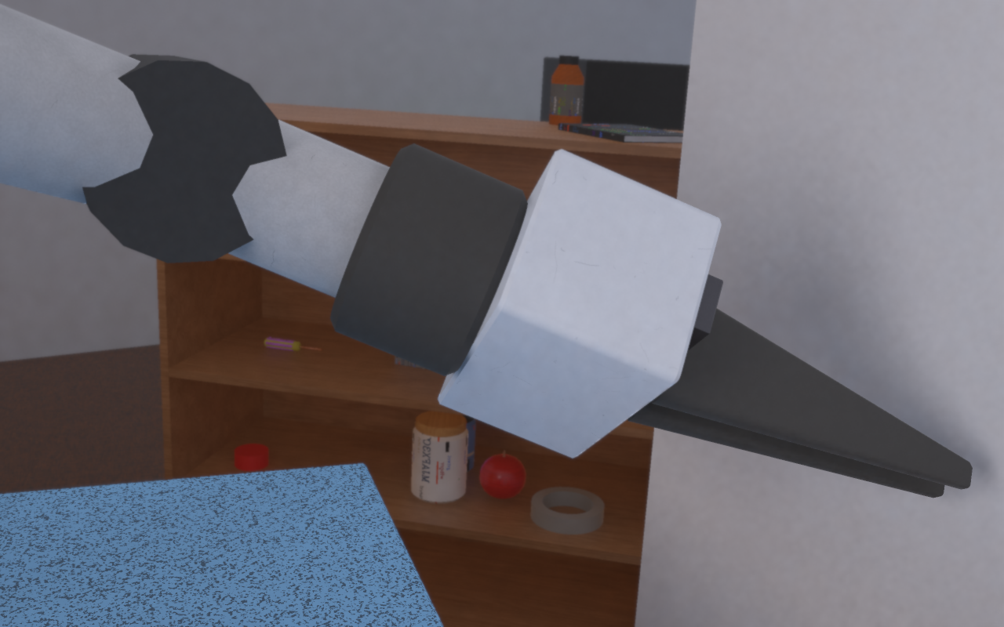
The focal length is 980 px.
[request] Answer this for the image: point x=834, y=39 closer to the camera than point x=189, y=255? Return JSON.
[reply] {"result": false}
[request] Give me the difference in range between point x=863, y=45 and point x=613, y=411, the first being farther. (Unit: millimetres) Return JSON.
[reply] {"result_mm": 104}
[request] Give an estimate of the distance between point x=834, y=39 and point x=863, y=45. (Unit: millimetres) Return JSON.
[reply] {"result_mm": 20}
[request] Say the depth of point x=27, y=331. (Unit: millimetres) Return JSON.
[reply] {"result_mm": 3197}
[request] In three-dimensional space, how far apart are point x=27, y=331 and point x=613, y=411? (Unit: millimetres) Return JSON.
[reply] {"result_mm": 3281}
[request] Tell me how far into the scene point x=205, y=426 sits, measured from the camera. (Unit: millimetres) Return JSON.
[reply] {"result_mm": 1583}
